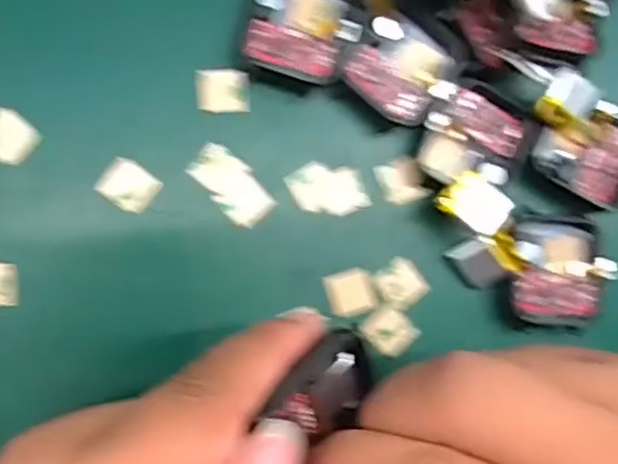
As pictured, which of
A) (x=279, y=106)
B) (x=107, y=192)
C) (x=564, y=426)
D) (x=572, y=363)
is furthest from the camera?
(x=279, y=106)

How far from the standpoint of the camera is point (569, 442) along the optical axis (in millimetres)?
146

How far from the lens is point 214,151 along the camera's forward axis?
23.8 centimetres

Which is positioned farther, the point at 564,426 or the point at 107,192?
the point at 107,192

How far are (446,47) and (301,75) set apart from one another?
6.0 centimetres

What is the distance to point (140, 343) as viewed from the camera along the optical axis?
22.8cm

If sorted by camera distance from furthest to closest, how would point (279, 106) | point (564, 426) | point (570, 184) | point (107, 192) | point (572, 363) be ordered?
point (570, 184) > point (279, 106) > point (107, 192) > point (572, 363) > point (564, 426)

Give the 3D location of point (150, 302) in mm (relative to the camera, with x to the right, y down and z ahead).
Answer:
(-60, 27, 231)

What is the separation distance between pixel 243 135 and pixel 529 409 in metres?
0.14

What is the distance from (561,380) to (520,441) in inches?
0.85

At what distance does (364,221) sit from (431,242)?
0.095 feet

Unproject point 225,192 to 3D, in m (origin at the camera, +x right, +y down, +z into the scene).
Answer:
(-0.032, -0.015, 0.239)

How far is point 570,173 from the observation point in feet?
0.90

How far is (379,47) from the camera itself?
25.3 centimetres

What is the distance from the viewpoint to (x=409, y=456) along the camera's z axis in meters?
0.15

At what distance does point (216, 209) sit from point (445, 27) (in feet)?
0.37

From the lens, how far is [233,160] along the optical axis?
0.24 meters

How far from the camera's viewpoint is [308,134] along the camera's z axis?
25.1cm

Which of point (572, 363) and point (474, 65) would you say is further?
point (474, 65)

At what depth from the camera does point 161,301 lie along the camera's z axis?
23.2 cm

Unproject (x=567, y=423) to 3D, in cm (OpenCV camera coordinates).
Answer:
(5.5, 4.2, 14.9)

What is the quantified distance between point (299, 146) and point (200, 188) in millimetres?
42
